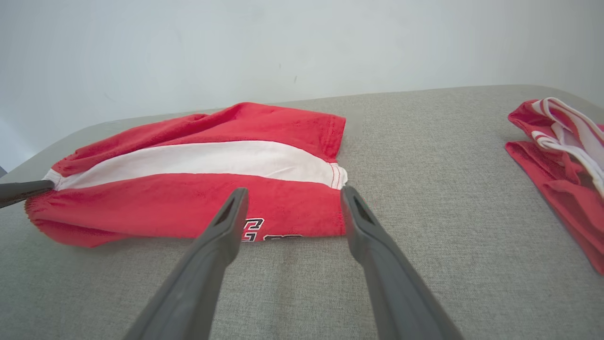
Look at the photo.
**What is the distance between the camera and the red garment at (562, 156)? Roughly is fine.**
179 millimeters

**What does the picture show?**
Two red and white pieces of fabric, probably garments, lie on a grey surface in front of a pale wall, with dark gripper fingers in the foreground.

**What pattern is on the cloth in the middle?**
It has a broad white stripe running across it.

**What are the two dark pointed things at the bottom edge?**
They look like the fingers of the gripper.

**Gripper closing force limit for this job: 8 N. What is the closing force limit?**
8 N

